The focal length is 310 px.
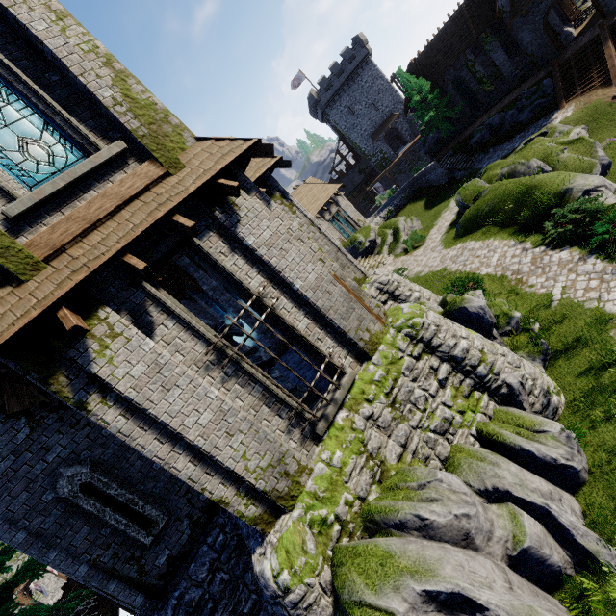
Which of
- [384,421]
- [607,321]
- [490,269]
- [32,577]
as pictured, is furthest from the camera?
[490,269]

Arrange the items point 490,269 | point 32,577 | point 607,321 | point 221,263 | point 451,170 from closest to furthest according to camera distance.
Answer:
point 221,263
point 32,577
point 607,321
point 490,269
point 451,170

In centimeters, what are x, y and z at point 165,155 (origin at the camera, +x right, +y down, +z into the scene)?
(-306, -327, 659)

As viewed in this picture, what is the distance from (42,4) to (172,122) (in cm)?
321

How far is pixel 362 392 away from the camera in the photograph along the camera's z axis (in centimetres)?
746

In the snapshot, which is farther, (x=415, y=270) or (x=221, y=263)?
(x=415, y=270)

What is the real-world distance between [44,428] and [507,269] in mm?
17102

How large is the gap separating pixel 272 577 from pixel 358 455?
8.75ft

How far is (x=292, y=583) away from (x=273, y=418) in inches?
109

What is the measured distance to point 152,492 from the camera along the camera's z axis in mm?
7805

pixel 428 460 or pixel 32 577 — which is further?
pixel 32 577

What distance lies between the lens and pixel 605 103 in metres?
20.3

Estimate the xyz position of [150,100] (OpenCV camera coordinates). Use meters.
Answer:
(-3.60, -4.75, 7.05)

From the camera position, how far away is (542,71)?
26.5 m

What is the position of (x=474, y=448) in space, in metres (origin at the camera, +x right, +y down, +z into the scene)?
(4.03, 3.38, 7.43)

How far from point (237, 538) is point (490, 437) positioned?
694 cm

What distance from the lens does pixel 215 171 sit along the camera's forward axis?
21.7 feet

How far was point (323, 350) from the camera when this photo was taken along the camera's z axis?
7434 mm

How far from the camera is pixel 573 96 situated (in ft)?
75.3

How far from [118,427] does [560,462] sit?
926 cm

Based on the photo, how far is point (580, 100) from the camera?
2217 cm

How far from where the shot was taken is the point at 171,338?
6020 millimetres

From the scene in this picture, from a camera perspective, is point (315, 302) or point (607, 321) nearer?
point (315, 302)
